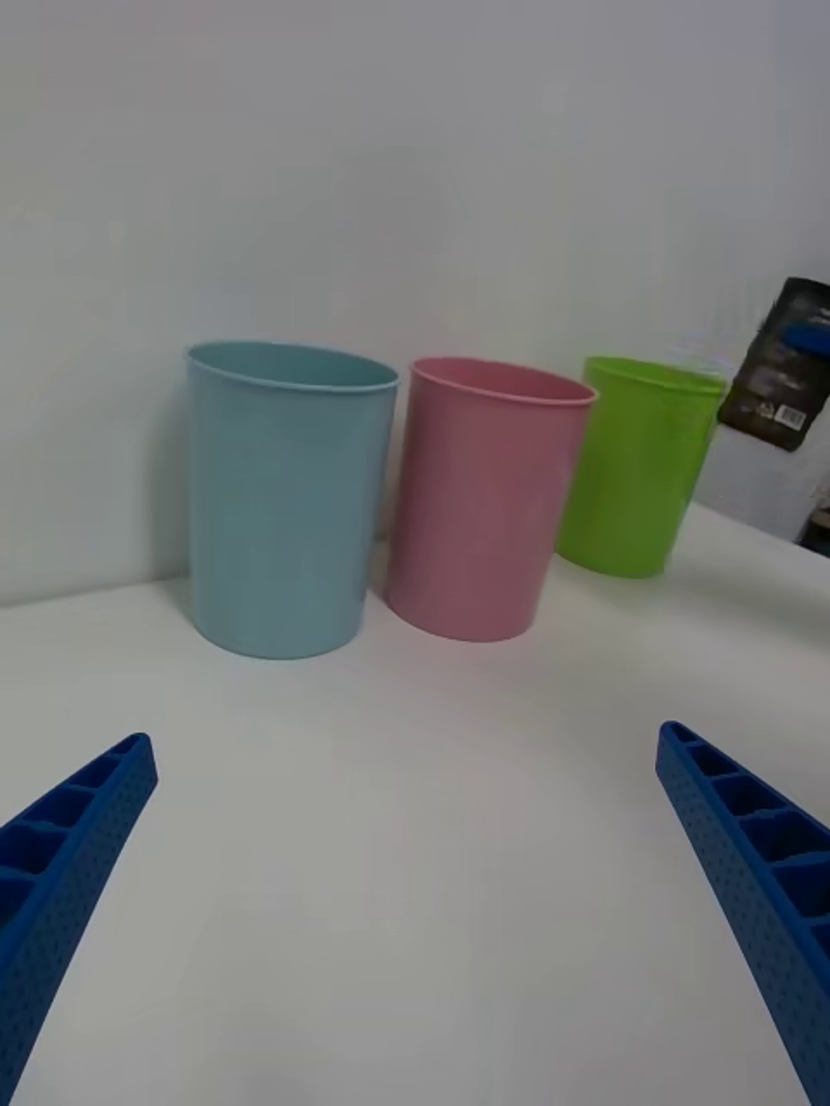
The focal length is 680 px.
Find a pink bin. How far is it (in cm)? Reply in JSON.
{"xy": [485, 477], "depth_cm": 50.5}
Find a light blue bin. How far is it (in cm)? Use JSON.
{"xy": [286, 474], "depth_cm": 44.3}
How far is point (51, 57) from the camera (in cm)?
40.5
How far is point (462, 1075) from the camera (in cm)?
27.4
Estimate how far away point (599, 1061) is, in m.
0.286
